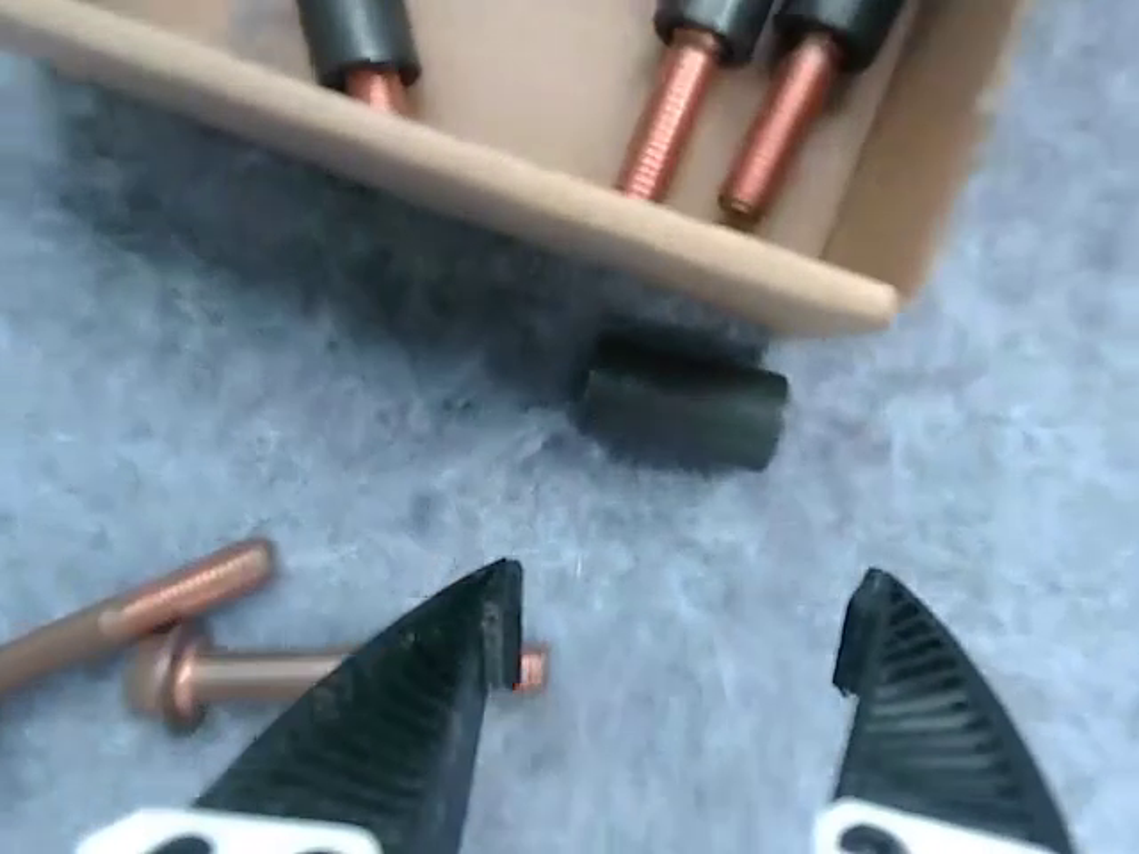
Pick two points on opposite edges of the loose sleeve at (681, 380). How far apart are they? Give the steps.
Real size: about 2.6 cm
Edges: (662, 467), (693, 332)
Size in pixels = sqrt((693 - 662)^2 + (467 - 332)^2) = 139 px
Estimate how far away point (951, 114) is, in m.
0.106
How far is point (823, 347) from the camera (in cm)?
14.8
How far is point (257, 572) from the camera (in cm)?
14.8
